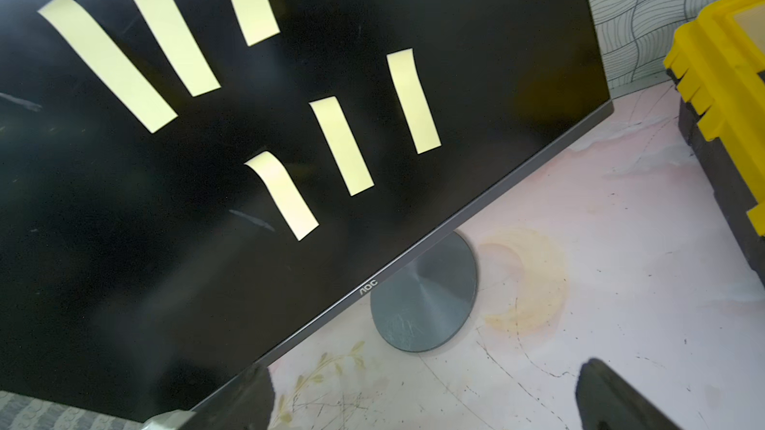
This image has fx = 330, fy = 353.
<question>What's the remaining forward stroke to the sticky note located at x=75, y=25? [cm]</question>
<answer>Roughly 14.4 centimetres.</answer>
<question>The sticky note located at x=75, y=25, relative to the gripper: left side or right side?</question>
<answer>Left, as far as I can tell.</answer>
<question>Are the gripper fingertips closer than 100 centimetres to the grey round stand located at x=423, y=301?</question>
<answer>Yes</answer>
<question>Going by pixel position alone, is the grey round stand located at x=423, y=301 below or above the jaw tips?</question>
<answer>In the picture, the grey round stand located at x=423, y=301 is above the jaw tips.</answer>
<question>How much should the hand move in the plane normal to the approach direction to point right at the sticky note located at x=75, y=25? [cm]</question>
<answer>You'd move 20.1 centimetres left and 8.7 centimetres up.</answer>
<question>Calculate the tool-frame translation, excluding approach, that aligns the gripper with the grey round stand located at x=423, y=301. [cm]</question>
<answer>You'd move 0.1 centimetres right and 28.4 centimetres down.</answer>
